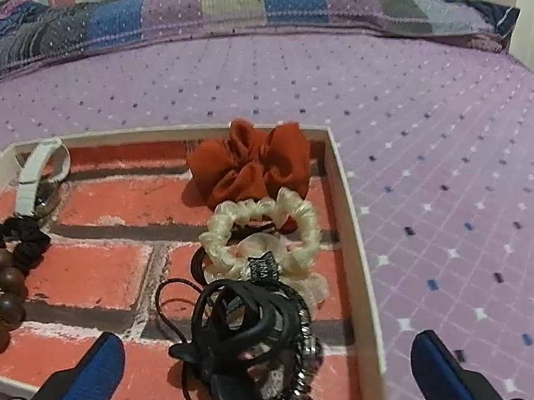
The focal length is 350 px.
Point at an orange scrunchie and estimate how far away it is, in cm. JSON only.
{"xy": [250, 164], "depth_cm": 24.5}
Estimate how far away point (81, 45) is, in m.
0.761
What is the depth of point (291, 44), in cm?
68.7
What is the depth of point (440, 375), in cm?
8.4
